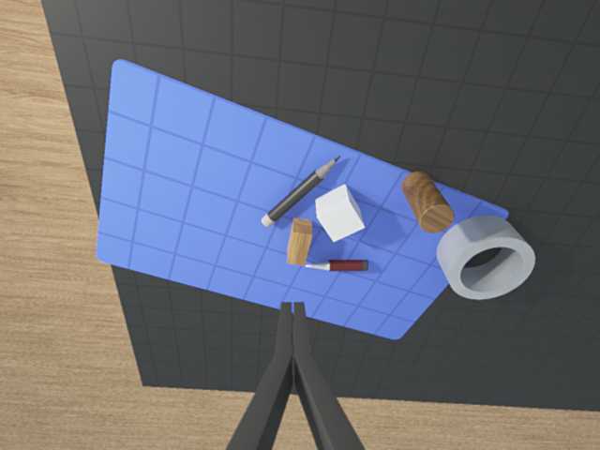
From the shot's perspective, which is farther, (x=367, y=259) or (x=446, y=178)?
(x=367, y=259)

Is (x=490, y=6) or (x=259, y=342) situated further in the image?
(x=259, y=342)

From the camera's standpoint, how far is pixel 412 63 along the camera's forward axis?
0.345 metres

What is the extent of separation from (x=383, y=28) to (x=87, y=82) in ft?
0.986

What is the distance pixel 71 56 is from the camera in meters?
0.340

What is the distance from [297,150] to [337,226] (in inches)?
3.89

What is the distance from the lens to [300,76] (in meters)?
0.351

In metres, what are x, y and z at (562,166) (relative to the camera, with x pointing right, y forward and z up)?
(0.311, 0.409, 0.069)

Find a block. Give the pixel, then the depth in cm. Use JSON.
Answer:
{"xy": [338, 213], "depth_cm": 39.5}

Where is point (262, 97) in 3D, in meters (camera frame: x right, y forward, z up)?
(-0.039, 0.363, 0.134)

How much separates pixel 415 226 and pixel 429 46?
0.215 metres

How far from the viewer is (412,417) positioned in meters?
2.496

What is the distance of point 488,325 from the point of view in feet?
1.878

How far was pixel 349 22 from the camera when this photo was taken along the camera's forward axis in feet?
1.064

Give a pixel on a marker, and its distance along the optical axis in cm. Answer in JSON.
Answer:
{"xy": [297, 194], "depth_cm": 41.2}

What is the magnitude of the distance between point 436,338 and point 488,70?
1.404ft

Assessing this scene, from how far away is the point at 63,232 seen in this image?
5.085 feet

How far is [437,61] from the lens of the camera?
344mm

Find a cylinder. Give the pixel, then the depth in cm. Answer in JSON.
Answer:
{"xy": [427, 202], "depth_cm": 35.7}
